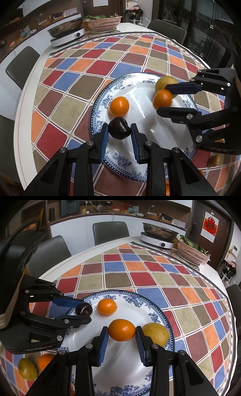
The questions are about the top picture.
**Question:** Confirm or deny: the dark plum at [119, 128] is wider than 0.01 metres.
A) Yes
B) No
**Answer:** A)

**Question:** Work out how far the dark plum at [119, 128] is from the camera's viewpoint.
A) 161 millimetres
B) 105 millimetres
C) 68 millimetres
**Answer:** B)

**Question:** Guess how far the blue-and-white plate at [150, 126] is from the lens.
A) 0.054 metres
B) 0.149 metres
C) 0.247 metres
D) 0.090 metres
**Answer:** B)

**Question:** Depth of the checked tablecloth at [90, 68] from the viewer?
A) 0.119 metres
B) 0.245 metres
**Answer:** B)

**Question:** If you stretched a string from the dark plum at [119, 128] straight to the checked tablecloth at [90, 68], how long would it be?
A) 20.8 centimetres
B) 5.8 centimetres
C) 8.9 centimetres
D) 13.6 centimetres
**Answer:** A)

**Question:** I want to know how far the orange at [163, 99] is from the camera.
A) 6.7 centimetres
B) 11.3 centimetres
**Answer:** B)

